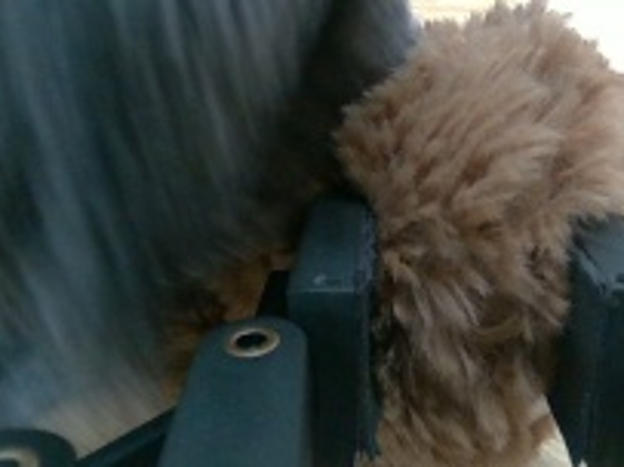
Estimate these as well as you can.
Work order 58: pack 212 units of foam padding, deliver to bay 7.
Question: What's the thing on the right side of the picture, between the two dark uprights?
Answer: It's something covered in fluffy brown fur, like a plush toy.

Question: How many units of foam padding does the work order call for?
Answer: 212 units

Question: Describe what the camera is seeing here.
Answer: A close-up of dark gripper parts around a fluffy brown item, with a blurry grey-blue furry or fabric-like surface on the left.

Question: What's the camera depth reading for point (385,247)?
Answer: I'd say 3.5in.

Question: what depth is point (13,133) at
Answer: I'd say 3.9in.

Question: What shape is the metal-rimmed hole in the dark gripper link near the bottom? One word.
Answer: Round

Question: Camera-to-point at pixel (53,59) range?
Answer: Its depth is about 3.8in.

